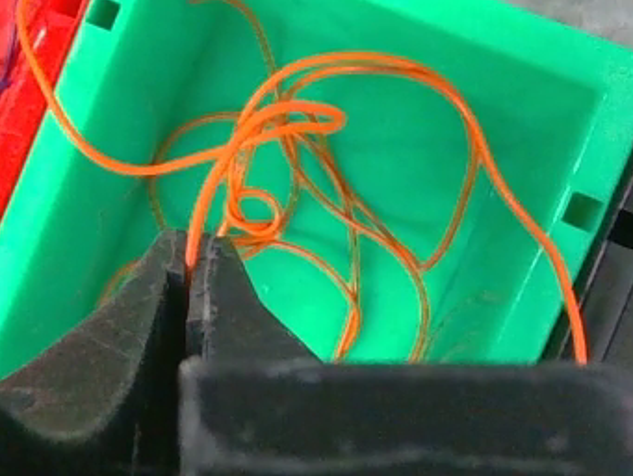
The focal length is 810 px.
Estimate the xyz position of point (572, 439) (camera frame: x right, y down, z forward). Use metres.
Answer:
(0.010, 0.008, 0.034)

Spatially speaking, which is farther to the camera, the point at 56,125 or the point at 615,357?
the point at 615,357

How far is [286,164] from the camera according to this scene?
251 mm

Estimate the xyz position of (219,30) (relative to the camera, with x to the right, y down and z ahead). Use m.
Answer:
(-0.031, -0.065, 0.246)

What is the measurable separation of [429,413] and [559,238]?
0.147 metres

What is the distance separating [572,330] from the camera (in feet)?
0.559

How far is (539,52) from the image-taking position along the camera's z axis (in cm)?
17.1

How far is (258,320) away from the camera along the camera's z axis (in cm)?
9.9

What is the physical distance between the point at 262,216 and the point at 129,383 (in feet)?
0.578

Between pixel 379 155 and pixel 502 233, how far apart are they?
56 mm

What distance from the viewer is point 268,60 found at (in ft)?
0.810

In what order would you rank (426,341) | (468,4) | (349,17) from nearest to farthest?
(468,4) < (349,17) < (426,341)

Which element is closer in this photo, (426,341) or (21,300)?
(21,300)

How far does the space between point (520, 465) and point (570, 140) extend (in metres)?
0.157

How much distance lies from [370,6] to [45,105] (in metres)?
0.076

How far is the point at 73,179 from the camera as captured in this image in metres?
0.182

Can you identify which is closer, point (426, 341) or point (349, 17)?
point (349, 17)

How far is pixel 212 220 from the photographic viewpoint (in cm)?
25.2

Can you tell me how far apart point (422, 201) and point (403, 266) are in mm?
21

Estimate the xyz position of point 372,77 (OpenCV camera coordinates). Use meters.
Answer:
(0.016, -0.049, 0.247)

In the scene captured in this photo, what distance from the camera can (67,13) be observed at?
17.8 centimetres

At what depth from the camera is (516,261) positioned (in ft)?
0.608

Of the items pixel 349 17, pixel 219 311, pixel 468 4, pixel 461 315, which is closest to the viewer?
pixel 219 311
